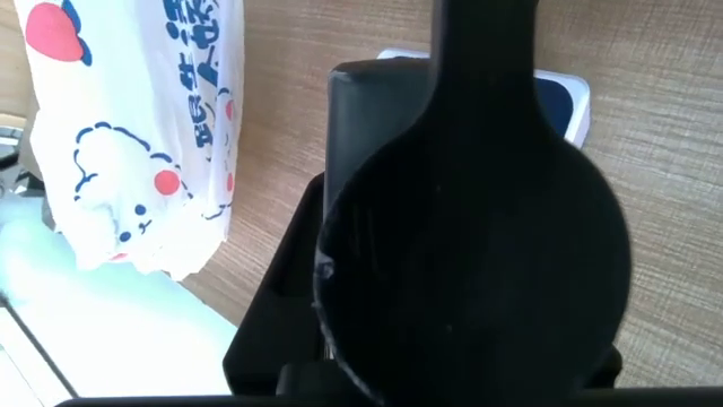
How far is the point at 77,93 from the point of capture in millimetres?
192

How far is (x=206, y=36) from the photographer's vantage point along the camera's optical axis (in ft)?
0.755

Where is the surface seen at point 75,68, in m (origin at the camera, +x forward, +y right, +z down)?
(0.190, -0.148, -0.069)

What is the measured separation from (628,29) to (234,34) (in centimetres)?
22.9

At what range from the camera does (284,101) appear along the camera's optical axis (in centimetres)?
29.3

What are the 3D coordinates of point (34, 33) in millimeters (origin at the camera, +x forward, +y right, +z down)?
(182, -162, -83)

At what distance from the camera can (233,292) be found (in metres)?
0.297

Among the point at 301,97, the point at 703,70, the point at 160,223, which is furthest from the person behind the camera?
the point at 301,97

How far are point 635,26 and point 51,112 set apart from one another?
0.297 metres

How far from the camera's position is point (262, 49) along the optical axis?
1.017 feet

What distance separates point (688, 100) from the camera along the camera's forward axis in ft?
0.550

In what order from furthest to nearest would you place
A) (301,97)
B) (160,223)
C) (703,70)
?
(301,97) > (160,223) > (703,70)

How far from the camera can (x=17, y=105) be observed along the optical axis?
0.520 meters

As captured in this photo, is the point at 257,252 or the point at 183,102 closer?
the point at 183,102

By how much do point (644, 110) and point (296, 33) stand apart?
23.9cm

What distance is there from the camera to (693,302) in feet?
0.521

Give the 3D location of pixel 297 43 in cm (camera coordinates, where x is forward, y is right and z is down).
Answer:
(29.2, -5.0, -12.5)

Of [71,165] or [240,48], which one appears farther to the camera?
[240,48]

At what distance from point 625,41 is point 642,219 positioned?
8.9cm

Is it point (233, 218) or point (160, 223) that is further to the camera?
point (233, 218)

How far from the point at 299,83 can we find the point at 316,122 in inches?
1.50

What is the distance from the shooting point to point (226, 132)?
25.0 cm

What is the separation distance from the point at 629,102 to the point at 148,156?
0.255 meters
